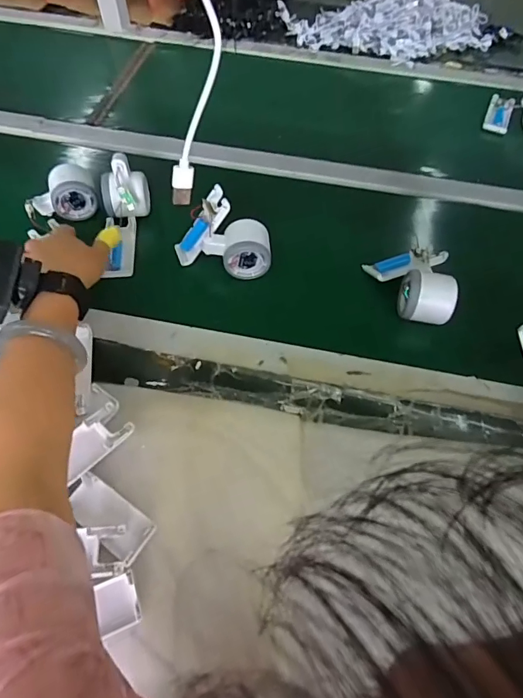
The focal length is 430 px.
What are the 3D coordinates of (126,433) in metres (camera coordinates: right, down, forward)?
(-0.132, 0.083, 0.420)

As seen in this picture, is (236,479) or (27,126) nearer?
(236,479)

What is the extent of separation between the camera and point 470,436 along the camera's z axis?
1.451 feet

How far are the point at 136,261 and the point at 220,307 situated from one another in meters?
0.12

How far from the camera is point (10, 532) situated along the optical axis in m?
0.24

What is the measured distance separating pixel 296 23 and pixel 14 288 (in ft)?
2.72

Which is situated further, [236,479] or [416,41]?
[416,41]

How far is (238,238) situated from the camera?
1.760 ft

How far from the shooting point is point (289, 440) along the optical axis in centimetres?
42.7

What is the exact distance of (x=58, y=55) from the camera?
1236mm

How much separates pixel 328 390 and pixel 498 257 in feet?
1.55

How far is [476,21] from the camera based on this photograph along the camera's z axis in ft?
2.85

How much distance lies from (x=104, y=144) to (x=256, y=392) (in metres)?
0.47

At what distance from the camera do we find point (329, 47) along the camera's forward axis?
2.759ft

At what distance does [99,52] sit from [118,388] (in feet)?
3.75

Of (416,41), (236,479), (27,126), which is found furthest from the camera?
(416,41)

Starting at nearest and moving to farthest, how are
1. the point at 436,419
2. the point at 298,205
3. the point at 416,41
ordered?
the point at 436,419
the point at 298,205
the point at 416,41

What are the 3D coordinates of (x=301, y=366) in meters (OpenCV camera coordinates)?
(0.046, 0.019, 0.482)

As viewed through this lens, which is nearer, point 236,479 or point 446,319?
point 236,479

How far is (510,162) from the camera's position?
748 mm

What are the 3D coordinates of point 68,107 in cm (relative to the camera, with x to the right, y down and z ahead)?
(-60.6, -75.8, 133.7)

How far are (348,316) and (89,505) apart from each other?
363 mm

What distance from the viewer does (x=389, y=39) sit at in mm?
807
